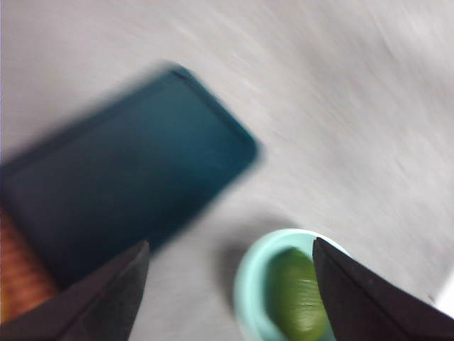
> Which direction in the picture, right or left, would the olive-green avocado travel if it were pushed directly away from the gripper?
right
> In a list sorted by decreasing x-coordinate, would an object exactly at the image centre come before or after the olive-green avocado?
after
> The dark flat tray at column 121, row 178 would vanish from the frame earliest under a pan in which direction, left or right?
right
